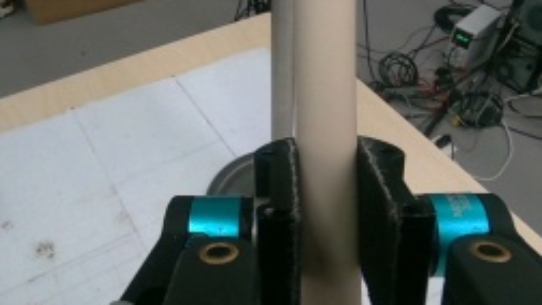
Q1. How much distance lies between the wooden utensil at column 327, row 119 and the surface at column 151, row 177, point to point?
A1. about 41.3 centimetres

Q2. Distance from the surface at column 3, row 196 to the surface at column 127, row 177?
A2. about 12.1 centimetres

Q3. Depth to the wooden utensil at column 327, row 119, please.
A3. about 9.6 centimetres

